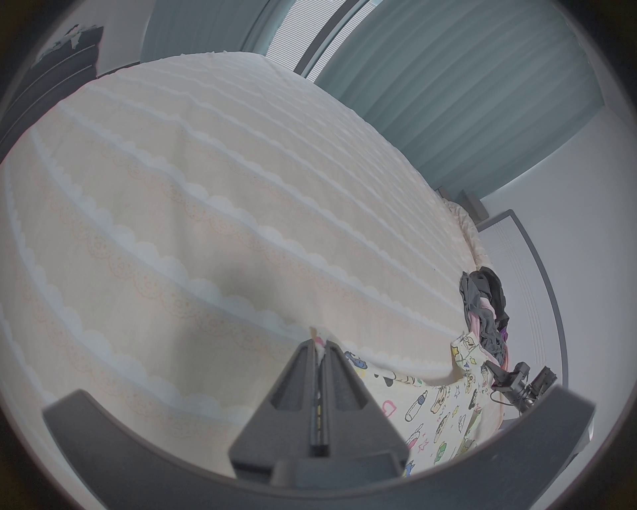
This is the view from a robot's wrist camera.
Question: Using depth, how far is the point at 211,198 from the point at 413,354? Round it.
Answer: About 32 centimetres, straight-line.

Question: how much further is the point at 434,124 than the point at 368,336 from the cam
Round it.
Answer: Close to 69 centimetres.

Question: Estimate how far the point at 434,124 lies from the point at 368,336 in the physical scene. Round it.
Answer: Roughly 143 centimetres in a straight line.

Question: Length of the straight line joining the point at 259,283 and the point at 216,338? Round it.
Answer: Approximately 6 centimetres.

